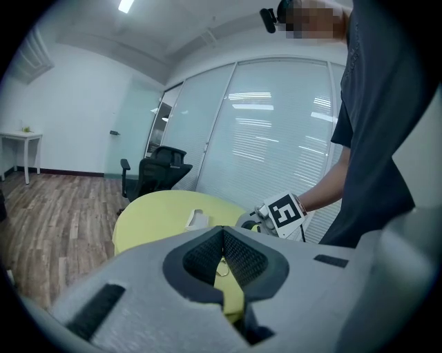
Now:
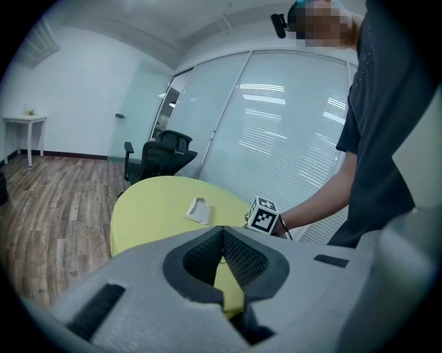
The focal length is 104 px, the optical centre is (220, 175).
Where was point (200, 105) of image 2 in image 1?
[192, 118]
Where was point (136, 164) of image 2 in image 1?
[133, 180]
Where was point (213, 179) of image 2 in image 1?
[210, 190]
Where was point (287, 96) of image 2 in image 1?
[274, 101]
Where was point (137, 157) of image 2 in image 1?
[133, 173]
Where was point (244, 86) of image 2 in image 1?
[232, 96]
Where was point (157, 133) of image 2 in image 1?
[152, 147]
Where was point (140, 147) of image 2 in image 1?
[136, 164]
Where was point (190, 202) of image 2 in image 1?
[189, 214]
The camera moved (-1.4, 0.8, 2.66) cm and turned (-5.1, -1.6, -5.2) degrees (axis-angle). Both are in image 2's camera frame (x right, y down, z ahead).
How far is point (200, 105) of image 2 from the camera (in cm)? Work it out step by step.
Match in image 1: (192, 118)
Lens distortion: too large to triangulate
Depth ≈ 120.1 cm
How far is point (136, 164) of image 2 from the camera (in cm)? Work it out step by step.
Match in image 1: (133, 180)
Lens distortion: too large to triangulate
Depth ≈ 106.9 cm
